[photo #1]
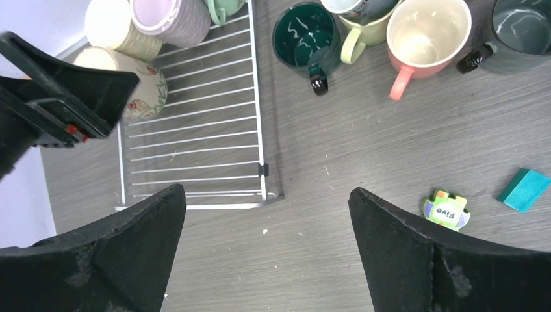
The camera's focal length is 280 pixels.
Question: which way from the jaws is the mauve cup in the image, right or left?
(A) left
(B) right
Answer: A

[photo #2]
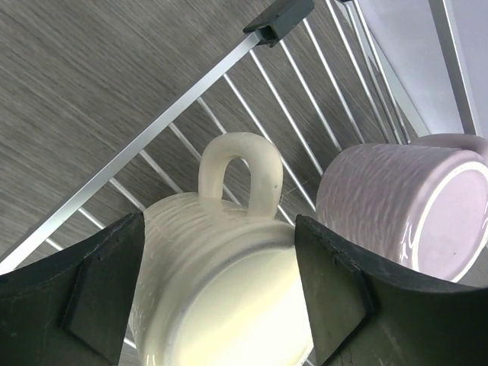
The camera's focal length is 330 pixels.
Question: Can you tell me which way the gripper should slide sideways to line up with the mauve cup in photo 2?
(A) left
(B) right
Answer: B

